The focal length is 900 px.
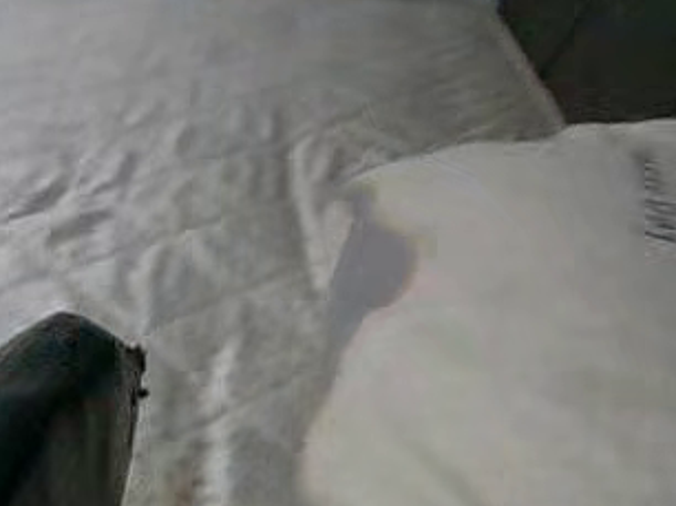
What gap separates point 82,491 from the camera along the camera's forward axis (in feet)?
0.27

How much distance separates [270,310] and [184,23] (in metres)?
0.62

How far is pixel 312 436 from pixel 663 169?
31.1cm

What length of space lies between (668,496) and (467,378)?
4.26 inches

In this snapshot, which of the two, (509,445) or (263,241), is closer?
(509,445)

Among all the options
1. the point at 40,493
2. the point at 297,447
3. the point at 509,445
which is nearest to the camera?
the point at 40,493

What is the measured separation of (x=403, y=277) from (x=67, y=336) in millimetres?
433

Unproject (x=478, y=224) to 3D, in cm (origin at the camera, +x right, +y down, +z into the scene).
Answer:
(8.4, -1.6, 53.6)

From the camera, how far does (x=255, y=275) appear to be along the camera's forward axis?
0.74 meters

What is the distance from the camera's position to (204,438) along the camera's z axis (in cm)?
58.0

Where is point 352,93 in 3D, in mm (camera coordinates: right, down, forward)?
(18, -183, 1072)

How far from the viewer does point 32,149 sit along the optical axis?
2.867 ft

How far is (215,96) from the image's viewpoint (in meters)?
1.03

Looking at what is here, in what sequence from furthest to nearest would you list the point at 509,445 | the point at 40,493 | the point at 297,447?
1. the point at 297,447
2. the point at 509,445
3. the point at 40,493

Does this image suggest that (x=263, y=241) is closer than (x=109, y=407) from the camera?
No

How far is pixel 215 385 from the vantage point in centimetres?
62.3

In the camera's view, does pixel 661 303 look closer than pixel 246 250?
Yes

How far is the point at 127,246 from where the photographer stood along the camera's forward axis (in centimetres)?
75.5

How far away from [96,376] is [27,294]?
63.0cm

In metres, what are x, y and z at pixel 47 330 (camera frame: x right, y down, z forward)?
(-0.029, 0.008, 0.092)

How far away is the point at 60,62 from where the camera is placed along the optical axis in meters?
1.05

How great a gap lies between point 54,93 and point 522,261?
65.5 centimetres

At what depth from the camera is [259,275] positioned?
74.3 cm
